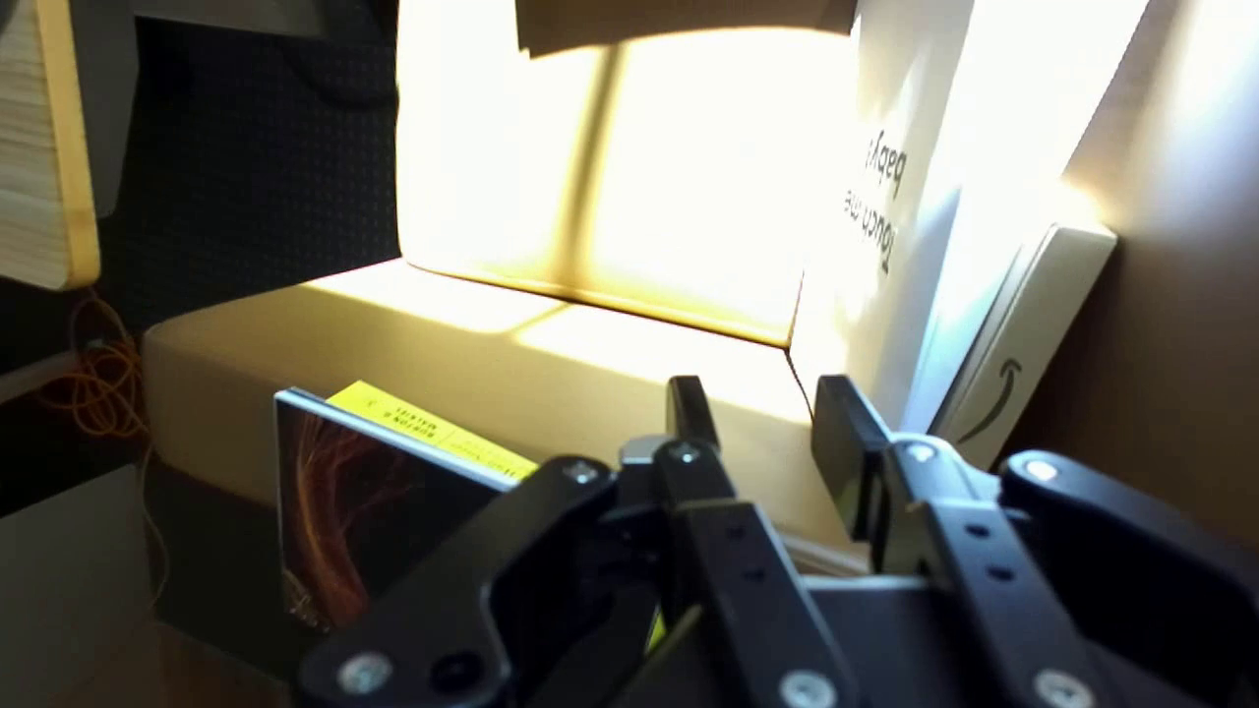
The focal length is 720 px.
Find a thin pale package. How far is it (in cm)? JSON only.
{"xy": [1043, 324], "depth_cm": 30.6}
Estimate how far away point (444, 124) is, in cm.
60.5
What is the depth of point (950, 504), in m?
0.105
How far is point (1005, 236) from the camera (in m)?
0.308
